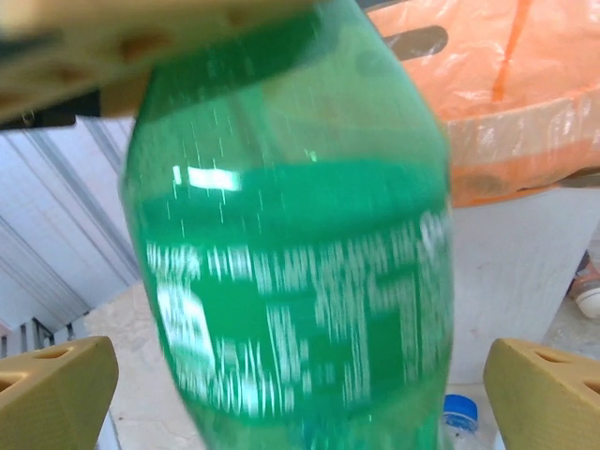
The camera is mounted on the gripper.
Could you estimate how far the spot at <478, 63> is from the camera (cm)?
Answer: 36.8
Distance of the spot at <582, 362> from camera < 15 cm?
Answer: Yes.
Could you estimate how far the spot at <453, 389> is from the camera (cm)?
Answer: 36.1
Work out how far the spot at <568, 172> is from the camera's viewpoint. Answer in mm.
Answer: 174
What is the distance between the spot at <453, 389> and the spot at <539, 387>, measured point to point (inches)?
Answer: 13.1
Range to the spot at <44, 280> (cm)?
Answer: 60.0
